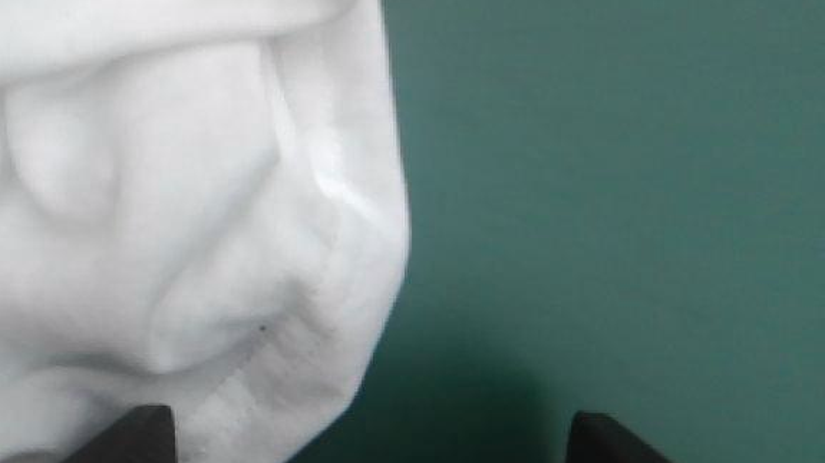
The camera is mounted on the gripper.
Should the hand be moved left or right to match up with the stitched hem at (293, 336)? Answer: Looks like left.
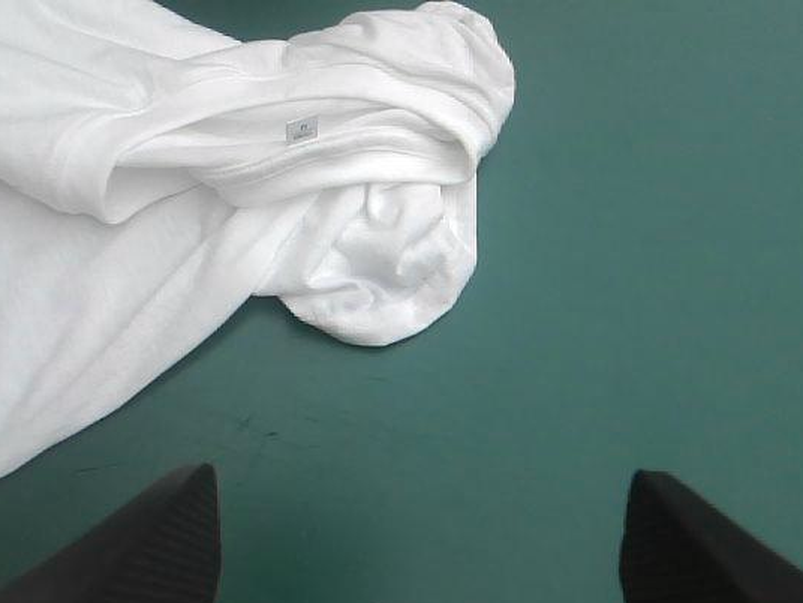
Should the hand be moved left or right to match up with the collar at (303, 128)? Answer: Looks like left.
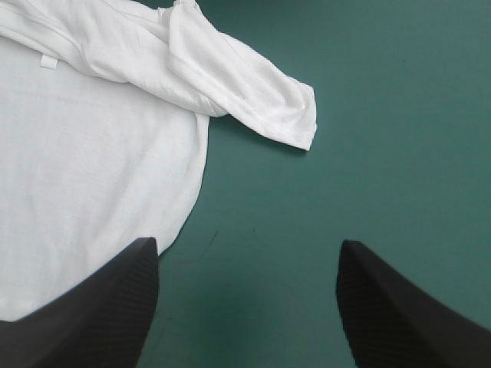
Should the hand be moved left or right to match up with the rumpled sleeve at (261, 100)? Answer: Looks like right.
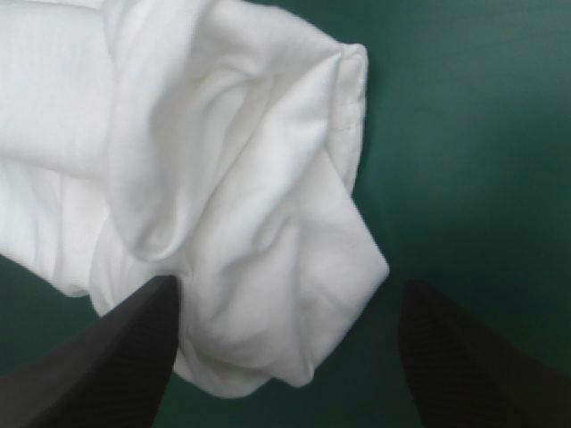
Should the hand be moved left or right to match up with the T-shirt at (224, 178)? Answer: Looks like left.
